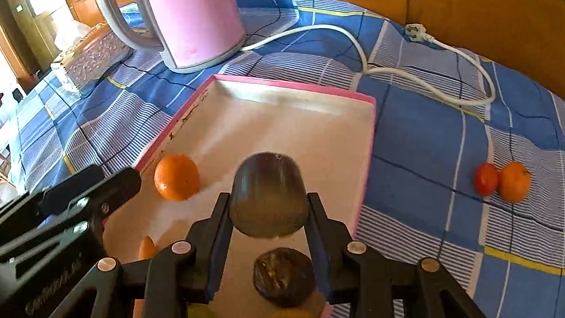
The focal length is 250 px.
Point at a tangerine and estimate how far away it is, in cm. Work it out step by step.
Position in the image: (175, 174)
Opposite edges: (174, 154), (179, 201)
Apparent span = sqrt((179 - 174)^2 + (201 - 154)^2) = 47 px
Real span: about 3.7 cm
Depth = focal length * real span / apparent span = 250 * 3.7 / 47 = 19.7 cm
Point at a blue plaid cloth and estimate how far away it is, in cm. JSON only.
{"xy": [420, 135], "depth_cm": 21.3}
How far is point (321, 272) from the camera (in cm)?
7.4
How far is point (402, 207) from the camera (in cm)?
17.6
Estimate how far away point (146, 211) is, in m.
0.199
